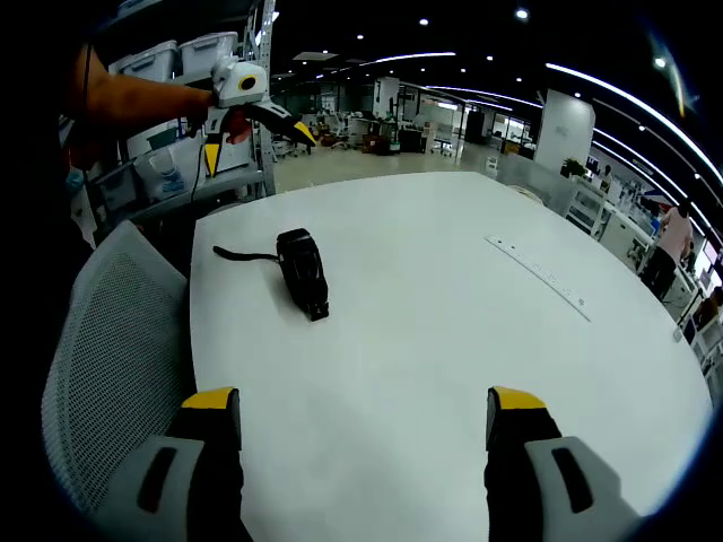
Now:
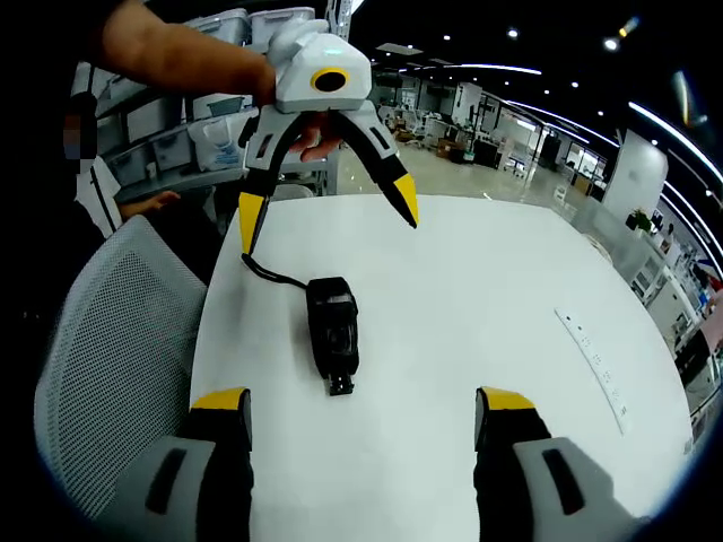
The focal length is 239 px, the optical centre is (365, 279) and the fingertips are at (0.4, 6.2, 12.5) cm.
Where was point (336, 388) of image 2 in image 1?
[314, 315]
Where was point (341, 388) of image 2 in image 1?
[318, 313]
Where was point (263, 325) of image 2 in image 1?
[244, 291]
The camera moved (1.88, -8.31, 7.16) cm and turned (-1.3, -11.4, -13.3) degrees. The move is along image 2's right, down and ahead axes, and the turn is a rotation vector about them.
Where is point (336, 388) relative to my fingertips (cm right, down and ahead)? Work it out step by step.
Match in image 1: (314, 315)
Lens distortion: too large to triangulate
Depth ≈ 22.2 cm
Right of the camera ≈ -2.9 cm
Down from the camera ≈ 11.0 cm
From the fingertips = (right, down, depth) - fingertips = (-2.9, 11.0, 22.2) - (0.4, 6.2, 12.5) = (-3.3, 4.8, 9.7) cm
Is that point where the fingertips would close? no
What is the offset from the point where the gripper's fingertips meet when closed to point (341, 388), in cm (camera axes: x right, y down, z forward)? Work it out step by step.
Match in image 1: (318, 313)
Lens distortion: too large to triangulate
Depth ≈ 22.2 cm
Right of the camera ≈ -2.4 cm
Down from the camera ≈ 10.9 cm
From the fingertips = (right, down, depth) - fingertips = (-2.4, 10.9, 22.2) - (0.4, 6.2, 12.5) = (-2.8, 4.7, 9.7) cm
Is that point where the fingertips would close? no
